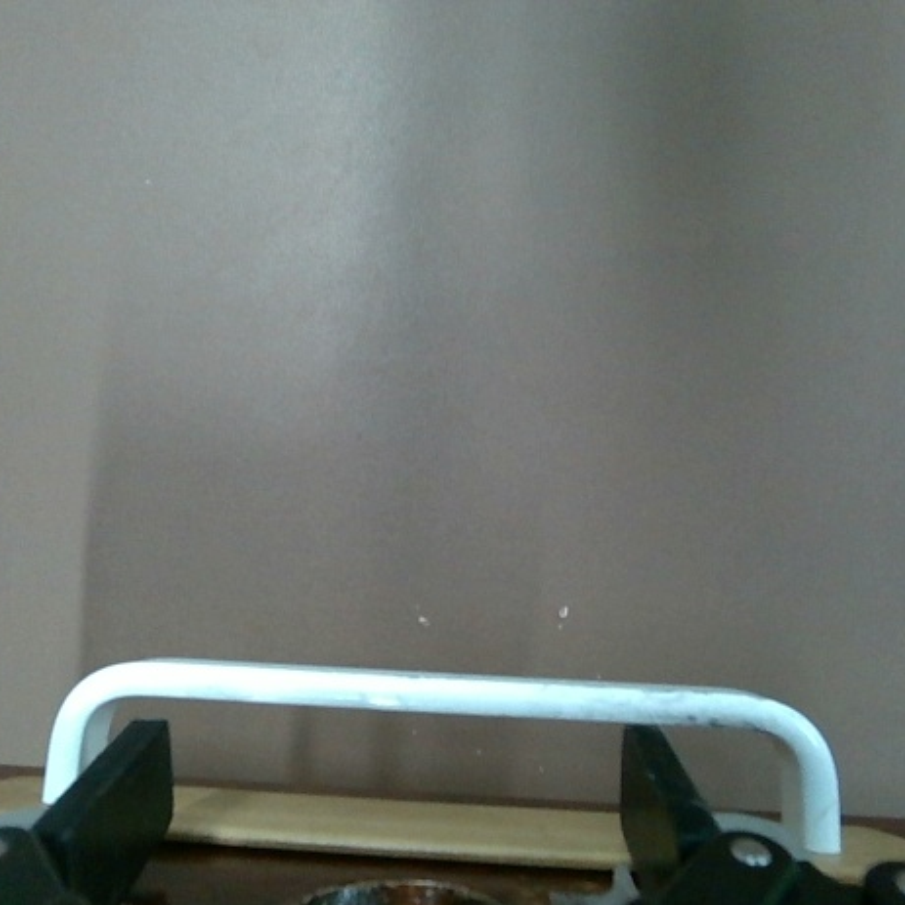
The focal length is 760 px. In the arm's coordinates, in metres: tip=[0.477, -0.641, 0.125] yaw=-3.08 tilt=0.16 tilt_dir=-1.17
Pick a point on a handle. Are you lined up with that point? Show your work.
Handle: pixel (440, 690)
Spot straight below the gripper: (439, 656)
Offset right in the image ≈ 0.010 m
Offset up in the image ≈ 0.018 m, ignoring height (the point only appears below the landing spot because of the viewpoint)
Image right, in the arm's axes = (cos(yaw), sin(yaw)) = (cos(-3.08), sin(-3.08)) = (-0.998, -0.062)
Image up, in the arm's axes = (-sin(yaw), cos(yaw)) = (0.062, -0.998)
Move = offset right × image right + offset up × image up = 0.010 × (-0.998, -0.062) + 0.018 × (0.062, -0.998) = (-0.009, -0.019) m
Goal = tip + move = (0.477, -0.641) + (-0.009, -0.019) = (0.468, -0.660) m
Distance to move = √((-0.009)² + (-0.019)²) = 0.021 m
Lined up (within 0.02 m)? 0.021 ≥ 0.02, so no
